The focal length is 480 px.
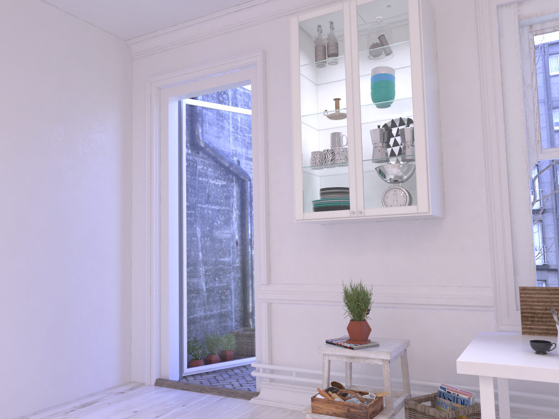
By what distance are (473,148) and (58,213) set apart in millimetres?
2882

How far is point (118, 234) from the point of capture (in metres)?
4.04

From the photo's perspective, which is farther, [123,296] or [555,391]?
[123,296]

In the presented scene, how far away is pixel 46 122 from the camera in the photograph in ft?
11.5

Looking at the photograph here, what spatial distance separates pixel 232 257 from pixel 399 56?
2461 mm

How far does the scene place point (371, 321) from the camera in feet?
10.2

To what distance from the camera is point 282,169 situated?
3.49 m

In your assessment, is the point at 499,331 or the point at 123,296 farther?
the point at 123,296

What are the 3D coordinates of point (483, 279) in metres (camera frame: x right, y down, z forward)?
(1.18, 0.40, 2.79)

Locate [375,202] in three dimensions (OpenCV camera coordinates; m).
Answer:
(0.54, -0.04, 2.72)

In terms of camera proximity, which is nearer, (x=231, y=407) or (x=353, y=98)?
(x=353, y=98)

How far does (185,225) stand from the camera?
4.20 m

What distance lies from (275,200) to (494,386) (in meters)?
1.80

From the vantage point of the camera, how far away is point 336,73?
9.50 ft

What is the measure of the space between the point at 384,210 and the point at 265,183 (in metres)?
1.08

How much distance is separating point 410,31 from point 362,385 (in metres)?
2.13

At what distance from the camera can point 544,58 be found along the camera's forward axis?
2.85 metres

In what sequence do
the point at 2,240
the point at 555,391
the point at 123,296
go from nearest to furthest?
the point at 555,391, the point at 2,240, the point at 123,296

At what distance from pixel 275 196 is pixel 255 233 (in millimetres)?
339

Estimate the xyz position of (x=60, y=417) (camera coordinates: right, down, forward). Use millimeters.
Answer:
(-1443, 1371, 3195)

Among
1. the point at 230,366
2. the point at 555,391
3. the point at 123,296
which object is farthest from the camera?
the point at 230,366

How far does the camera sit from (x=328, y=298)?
322cm

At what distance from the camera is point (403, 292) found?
2999mm
